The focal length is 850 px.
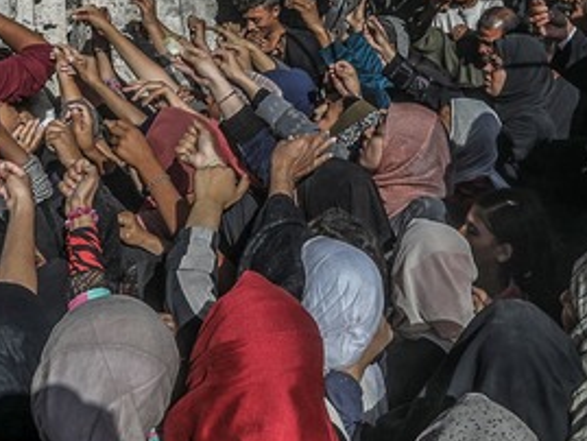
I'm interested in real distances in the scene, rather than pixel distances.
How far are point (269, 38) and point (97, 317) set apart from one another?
3222 millimetres

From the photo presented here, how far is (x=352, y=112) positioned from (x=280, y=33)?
136 cm

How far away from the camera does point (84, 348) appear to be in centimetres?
217

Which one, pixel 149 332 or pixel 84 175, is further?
pixel 84 175

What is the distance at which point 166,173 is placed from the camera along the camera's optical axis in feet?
12.1

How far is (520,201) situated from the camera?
3.35 meters

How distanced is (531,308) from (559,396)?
0.28 m

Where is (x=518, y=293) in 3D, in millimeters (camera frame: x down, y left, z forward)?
(287, -884, 3270)

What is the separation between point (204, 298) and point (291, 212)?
0.50 meters

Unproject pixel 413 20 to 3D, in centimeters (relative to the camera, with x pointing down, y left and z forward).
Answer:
(-171, -103, 706)

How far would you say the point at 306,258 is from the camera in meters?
2.84

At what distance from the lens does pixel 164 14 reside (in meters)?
4.91

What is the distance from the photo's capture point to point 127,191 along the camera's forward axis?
4210 mm

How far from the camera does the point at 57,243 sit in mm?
3562

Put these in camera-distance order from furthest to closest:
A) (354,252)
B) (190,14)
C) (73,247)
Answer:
(190,14)
(73,247)
(354,252)

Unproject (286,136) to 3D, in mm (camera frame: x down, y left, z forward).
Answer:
(-360, 22, 3607)

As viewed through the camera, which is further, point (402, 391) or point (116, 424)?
point (402, 391)

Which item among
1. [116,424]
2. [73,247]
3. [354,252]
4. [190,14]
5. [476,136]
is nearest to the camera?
[116,424]

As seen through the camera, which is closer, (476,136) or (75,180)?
(75,180)

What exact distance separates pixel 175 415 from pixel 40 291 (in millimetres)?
968

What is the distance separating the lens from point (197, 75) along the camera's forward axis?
381 cm

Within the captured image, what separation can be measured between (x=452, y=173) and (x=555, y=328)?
5.20ft

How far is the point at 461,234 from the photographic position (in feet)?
10.8
